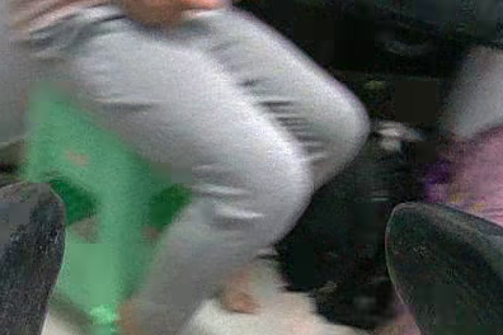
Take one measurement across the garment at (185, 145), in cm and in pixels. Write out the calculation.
True size ≈ 43.9 cm
Edges: (65, 20), (275, 240)
Apparent size = √((275 - 65)² + (240 - 20)²) = 304 px
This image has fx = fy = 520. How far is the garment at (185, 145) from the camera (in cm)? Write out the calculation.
Distance = focal length × true size / apparent size = 520 × 43.9 / 304 = 75.1 cm
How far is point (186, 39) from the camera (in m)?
0.77
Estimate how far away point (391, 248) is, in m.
0.10
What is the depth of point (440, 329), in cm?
8.7
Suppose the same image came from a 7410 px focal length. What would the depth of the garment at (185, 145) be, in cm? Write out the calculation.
Distance = focal length × true size / apparent size = 7410 × 43.9 / 304 = 1070.1 cm
